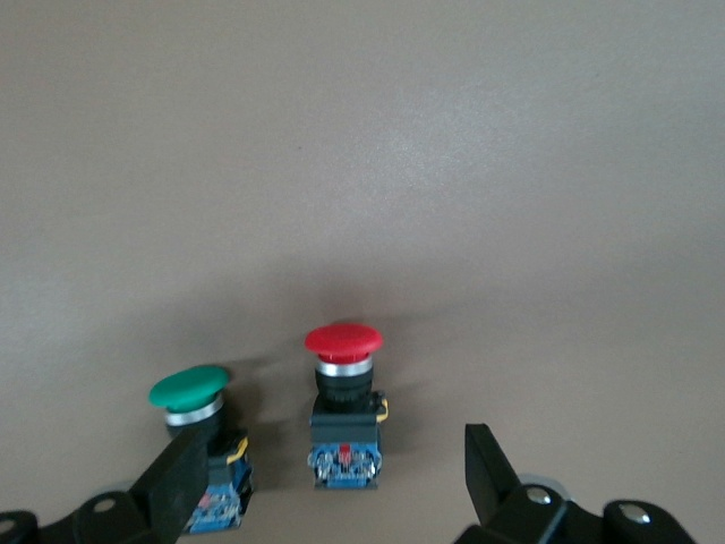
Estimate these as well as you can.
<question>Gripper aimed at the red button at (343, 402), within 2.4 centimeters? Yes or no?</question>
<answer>yes</answer>
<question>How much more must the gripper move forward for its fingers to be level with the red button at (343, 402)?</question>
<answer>5.3 centimeters</answer>
